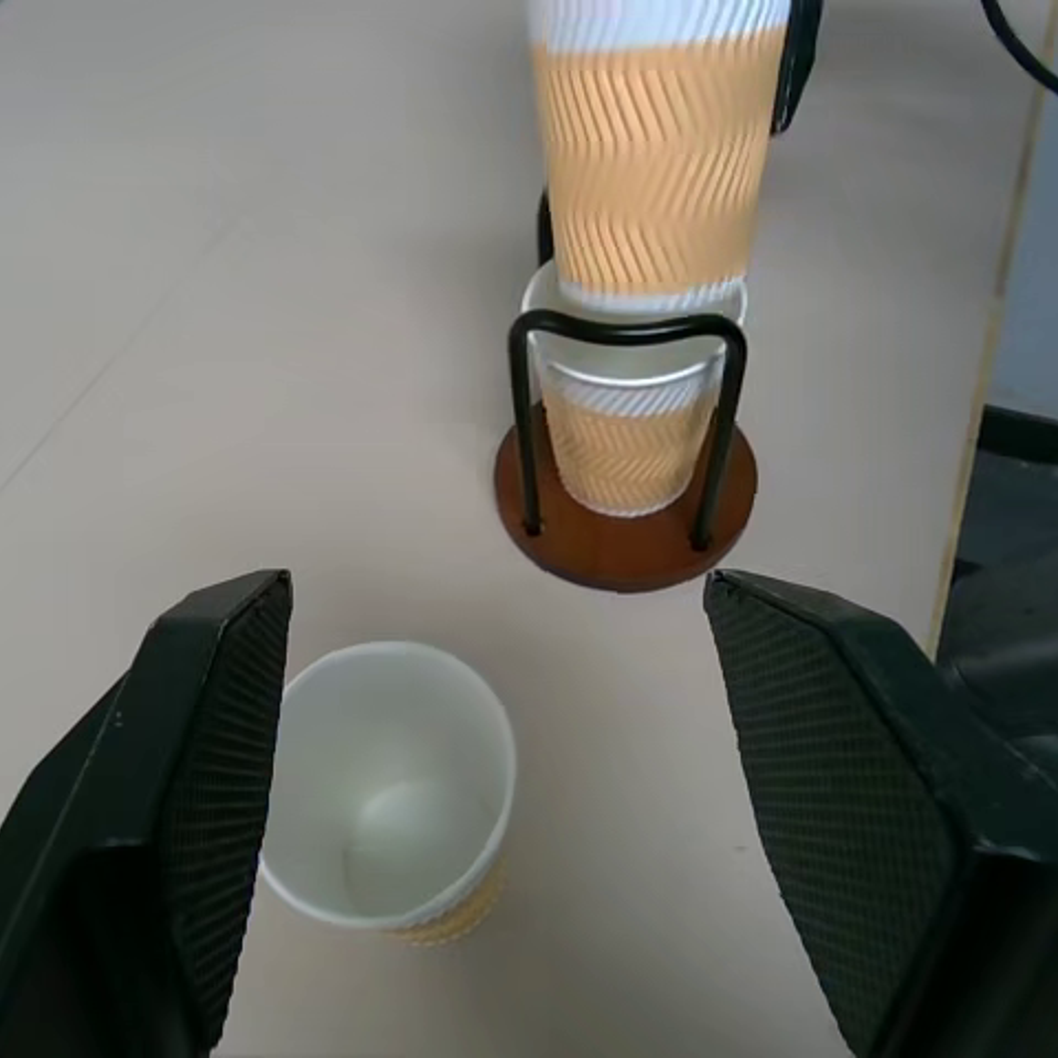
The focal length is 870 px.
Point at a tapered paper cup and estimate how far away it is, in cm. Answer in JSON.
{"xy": [657, 89], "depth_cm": 19.8}
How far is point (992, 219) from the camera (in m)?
0.412
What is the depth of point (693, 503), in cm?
34.2
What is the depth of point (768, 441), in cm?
36.4
